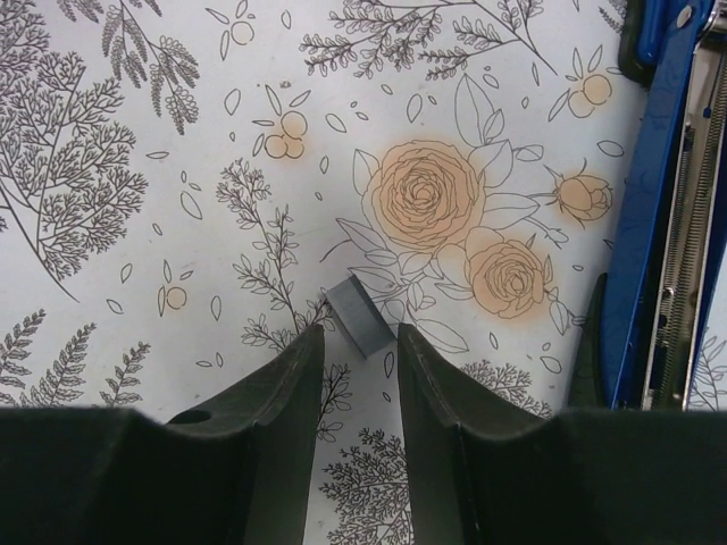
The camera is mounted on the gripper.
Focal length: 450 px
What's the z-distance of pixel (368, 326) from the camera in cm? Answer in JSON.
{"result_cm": 15.3}
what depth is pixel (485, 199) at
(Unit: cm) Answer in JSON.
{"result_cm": 15.5}
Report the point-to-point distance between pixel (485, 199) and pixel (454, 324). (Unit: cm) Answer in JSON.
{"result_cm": 4.5}
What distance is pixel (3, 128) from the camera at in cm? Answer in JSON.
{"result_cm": 15.2}
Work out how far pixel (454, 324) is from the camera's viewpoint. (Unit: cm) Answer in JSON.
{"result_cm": 15.5}
